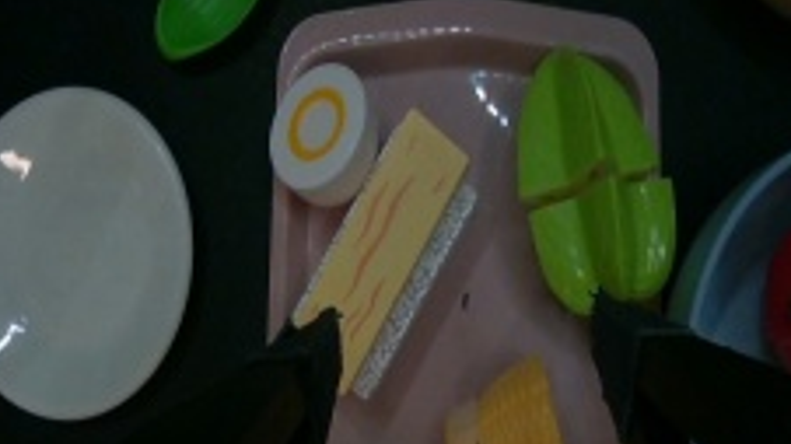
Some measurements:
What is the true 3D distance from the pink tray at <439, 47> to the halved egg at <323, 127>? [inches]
Estimated: 2 in.
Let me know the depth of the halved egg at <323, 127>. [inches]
Estimated at 8 in.
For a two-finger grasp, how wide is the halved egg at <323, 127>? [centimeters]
4 cm wide.
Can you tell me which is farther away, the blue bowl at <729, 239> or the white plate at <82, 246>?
The white plate is the more distant one.
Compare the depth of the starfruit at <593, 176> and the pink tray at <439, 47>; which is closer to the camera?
The nearer one is the starfruit.
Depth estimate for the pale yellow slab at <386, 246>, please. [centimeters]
About 21 cm from the camera.
